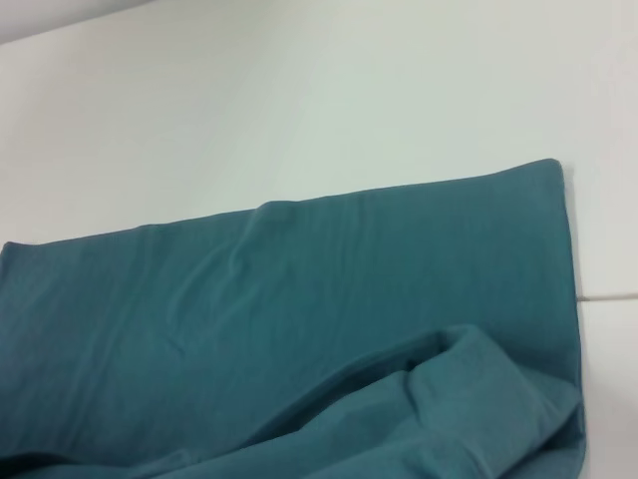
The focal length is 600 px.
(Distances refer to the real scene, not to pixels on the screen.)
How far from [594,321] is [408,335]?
111 millimetres

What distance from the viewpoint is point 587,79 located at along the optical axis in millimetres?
495

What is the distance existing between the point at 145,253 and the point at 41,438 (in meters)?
0.173

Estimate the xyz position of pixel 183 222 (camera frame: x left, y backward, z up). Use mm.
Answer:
(131, -559, 18)

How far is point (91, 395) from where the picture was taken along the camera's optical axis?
1.507ft

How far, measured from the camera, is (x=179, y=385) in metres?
0.435

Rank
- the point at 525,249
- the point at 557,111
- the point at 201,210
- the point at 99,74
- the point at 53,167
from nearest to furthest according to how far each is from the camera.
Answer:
1. the point at 525,249
2. the point at 557,111
3. the point at 201,210
4. the point at 53,167
5. the point at 99,74

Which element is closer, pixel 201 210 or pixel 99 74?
pixel 201 210

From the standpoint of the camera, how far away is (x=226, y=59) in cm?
74.2

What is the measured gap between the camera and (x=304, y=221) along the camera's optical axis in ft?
1.649

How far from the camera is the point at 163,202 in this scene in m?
0.591

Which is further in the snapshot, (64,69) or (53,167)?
(64,69)

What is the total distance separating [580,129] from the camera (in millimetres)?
462

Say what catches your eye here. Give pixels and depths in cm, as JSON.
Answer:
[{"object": "blue shirt", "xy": [299, 299], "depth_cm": 44.8}]

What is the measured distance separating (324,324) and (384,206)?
11.4cm

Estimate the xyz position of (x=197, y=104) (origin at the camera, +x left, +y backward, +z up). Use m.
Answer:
(0.146, -0.694, 0.157)

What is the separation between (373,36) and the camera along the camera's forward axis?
656mm

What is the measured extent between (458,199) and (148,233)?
11.35 inches
